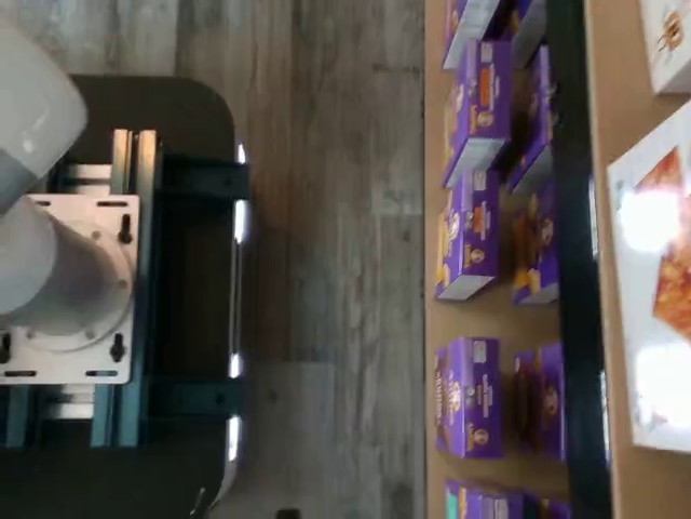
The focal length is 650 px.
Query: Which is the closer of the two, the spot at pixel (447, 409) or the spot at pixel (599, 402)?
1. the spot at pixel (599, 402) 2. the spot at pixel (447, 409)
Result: 1
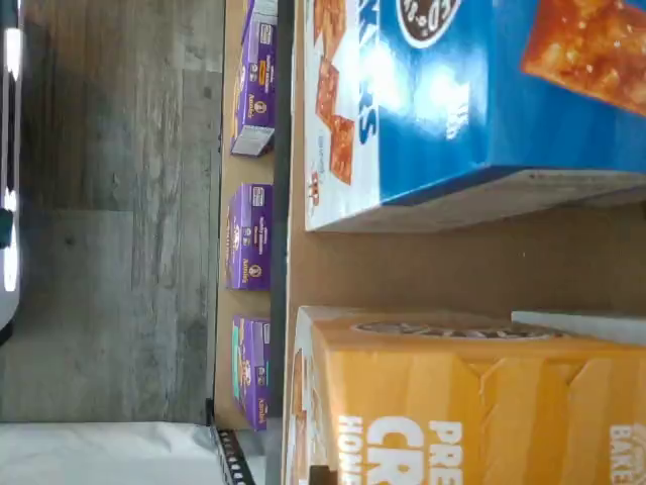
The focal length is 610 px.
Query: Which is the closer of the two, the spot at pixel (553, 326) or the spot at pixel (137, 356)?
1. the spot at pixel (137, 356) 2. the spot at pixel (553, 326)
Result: 2
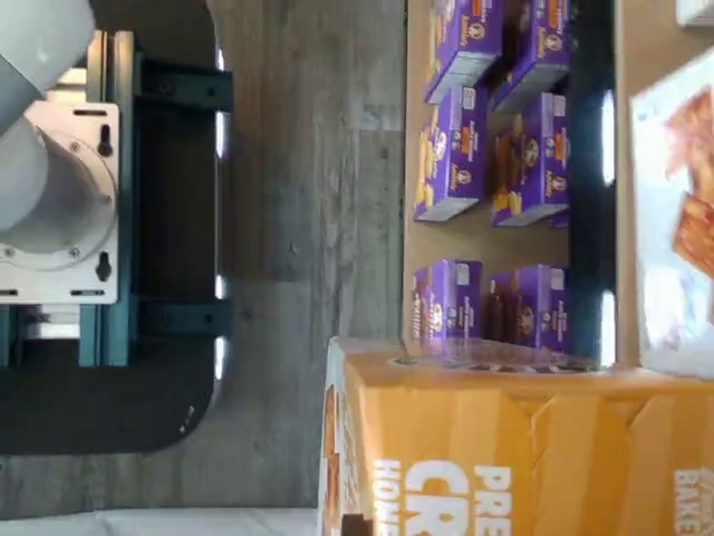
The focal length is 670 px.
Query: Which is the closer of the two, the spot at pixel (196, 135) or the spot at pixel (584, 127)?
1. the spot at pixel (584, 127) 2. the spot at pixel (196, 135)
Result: 1
